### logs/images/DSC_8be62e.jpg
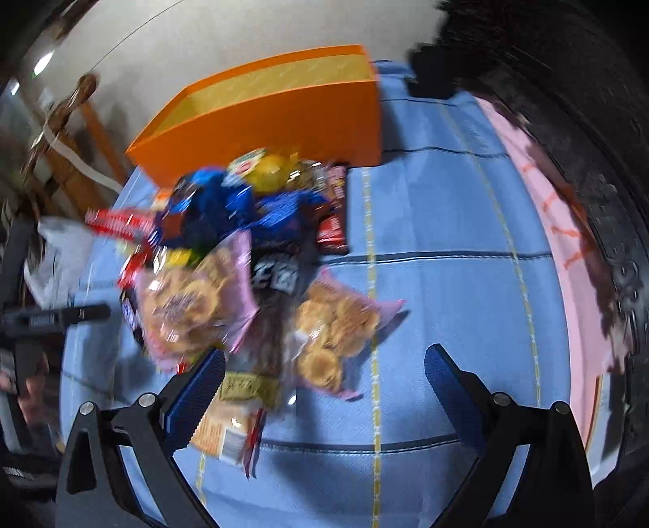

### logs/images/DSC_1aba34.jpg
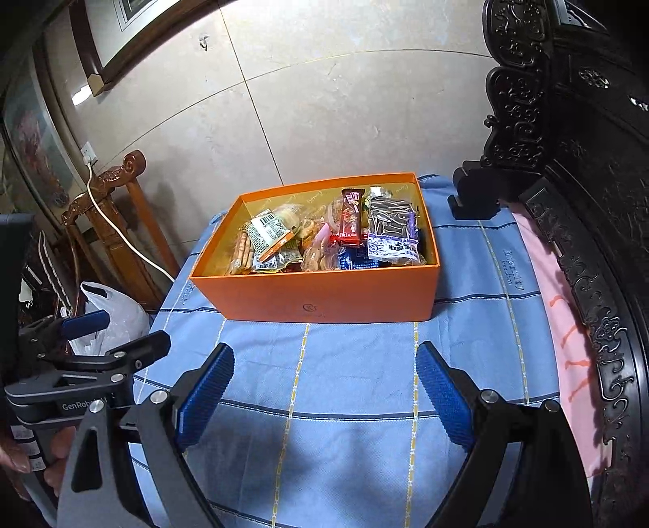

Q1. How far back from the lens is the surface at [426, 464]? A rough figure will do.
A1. 20 cm.

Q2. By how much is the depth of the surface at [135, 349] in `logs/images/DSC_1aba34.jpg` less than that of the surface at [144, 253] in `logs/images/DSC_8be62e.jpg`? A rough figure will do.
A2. 11 cm.

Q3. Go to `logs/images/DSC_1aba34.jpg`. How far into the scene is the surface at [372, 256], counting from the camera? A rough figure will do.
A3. 27 cm.

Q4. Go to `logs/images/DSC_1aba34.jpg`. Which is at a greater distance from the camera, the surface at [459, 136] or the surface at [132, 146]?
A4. The surface at [132, 146].

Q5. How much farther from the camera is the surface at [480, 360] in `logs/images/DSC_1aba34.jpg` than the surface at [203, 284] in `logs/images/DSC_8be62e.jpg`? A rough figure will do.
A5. 12 cm.

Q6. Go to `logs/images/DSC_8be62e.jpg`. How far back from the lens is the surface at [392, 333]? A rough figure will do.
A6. 19 cm.

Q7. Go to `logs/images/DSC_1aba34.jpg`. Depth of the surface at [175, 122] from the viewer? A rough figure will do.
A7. 44 cm.

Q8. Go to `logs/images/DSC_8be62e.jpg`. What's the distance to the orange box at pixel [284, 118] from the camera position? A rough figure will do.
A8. 22 cm.

